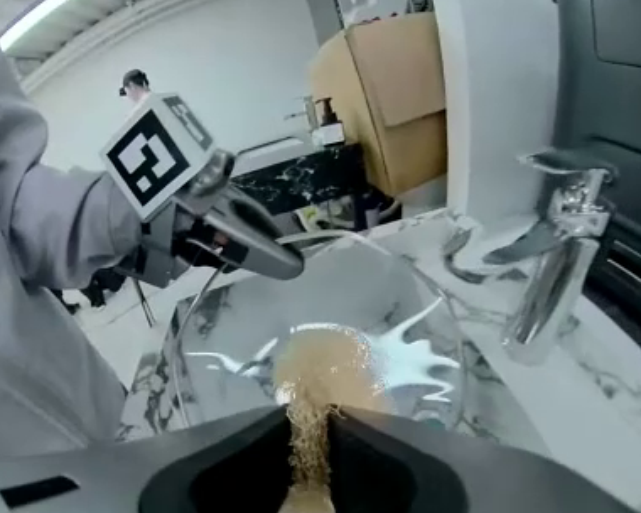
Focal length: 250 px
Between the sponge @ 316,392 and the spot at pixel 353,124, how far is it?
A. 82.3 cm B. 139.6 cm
A
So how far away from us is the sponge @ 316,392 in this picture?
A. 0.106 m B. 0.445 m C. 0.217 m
A
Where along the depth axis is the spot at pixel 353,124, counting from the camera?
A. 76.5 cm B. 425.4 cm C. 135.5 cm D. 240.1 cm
A
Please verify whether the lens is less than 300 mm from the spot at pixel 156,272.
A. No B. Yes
B
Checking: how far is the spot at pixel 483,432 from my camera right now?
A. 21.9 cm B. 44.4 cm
A
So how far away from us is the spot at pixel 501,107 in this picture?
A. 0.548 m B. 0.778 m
A
